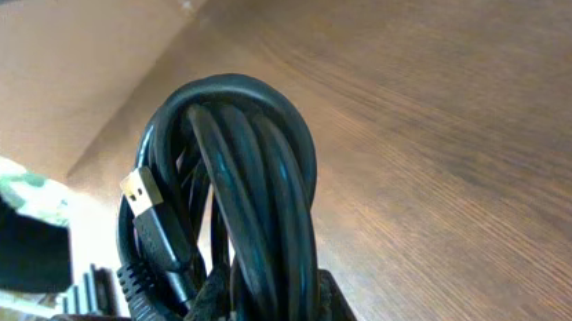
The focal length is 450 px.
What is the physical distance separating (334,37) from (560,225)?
299mm

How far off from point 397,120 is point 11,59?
0.663 m

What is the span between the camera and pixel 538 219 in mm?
248

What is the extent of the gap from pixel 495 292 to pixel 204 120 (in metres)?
0.212

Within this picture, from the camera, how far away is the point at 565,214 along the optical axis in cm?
23.9

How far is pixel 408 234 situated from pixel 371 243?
0.093 ft

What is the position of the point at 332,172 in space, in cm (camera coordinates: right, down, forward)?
(3.9, 1.0, 37.2)

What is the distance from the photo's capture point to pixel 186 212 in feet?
0.443

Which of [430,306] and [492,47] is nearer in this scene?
[430,306]

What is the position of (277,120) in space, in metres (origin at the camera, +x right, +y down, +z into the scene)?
(-0.002, -0.010, 0.108)

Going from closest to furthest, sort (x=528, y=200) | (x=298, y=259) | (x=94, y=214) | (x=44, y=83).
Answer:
1. (x=298, y=259)
2. (x=528, y=200)
3. (x=94, y=214)
4. (x=44, y=83)

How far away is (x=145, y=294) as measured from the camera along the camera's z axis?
5.19 inches

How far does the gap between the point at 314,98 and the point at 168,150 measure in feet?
1.051

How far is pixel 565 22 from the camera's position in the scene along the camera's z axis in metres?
0.293

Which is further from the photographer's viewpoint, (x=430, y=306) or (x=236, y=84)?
(x=430, y=306)

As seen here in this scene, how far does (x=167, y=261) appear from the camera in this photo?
0.421 ft

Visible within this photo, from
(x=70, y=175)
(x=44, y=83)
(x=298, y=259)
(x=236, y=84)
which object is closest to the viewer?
(x=298, y=259)

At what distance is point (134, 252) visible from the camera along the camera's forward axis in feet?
0.454

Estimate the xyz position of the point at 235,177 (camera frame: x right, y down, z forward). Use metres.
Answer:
(-0.010, 0.003, 0.089)

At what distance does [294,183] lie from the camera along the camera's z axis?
89mm

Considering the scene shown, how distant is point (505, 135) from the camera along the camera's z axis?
0.285 metres

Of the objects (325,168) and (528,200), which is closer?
(528,200)

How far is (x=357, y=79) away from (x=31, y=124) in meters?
0.628
